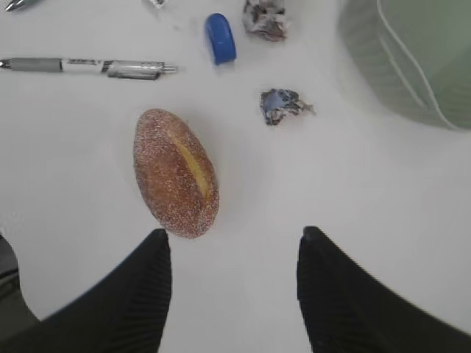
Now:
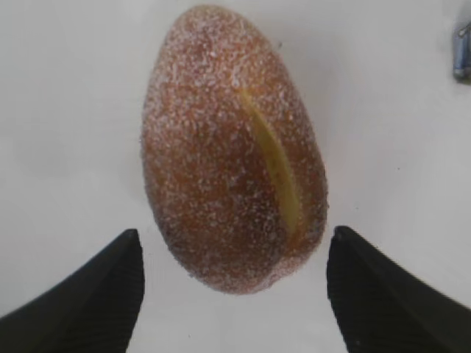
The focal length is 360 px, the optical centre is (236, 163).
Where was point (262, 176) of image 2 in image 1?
[186, 168]
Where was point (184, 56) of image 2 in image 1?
[147, 128]
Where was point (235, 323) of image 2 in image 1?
[192, 277]
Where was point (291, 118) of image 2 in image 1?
[192, 144]
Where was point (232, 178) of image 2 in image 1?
[174, 169]
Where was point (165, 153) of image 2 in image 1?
[146, 165]
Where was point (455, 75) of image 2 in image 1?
[266, 122]
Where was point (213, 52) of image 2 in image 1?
[158, 125]
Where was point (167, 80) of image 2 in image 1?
[142, 138]
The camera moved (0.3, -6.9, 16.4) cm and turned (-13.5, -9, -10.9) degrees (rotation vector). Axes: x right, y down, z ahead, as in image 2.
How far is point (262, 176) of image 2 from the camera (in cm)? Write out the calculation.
In image 1: (186, 168)
Lens distortion: small
Corrected for the turn = (186, 168) rotated by (13.5, 9, 10.9) degrees = (250, 78)
Parallax in y = 78 − 176 = -98 px
Pixels from centre = 78 − 163 = -85 px
Depth = (focal length × move down − pixels from centre × move ahead) / parallax = (360 × (-6.9) − (-85) × 16.4) / (-98) = (-2484 − (-1394)) / (-98) = -1090 / (-98) = 11.1 cm
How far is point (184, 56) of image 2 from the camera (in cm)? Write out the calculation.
In image 1: (147, 128)
Lens distortion: small
Corrected for the turn = (147, 128) rotated by (13.5, 9, 10.9) degrees = (218, 29)
Parallax in x = 218 − 184 = 34 px
Pixels from centre = 218 − 236 = -18 px
Depth = (focal length × move right − pixels from centre × move ahead) / parallax = (360 × 0.3 − (-18) × 16.4) / 34 = (108 − (-295.2)) / 34 = 403.2 / 34 = 11.9 cm
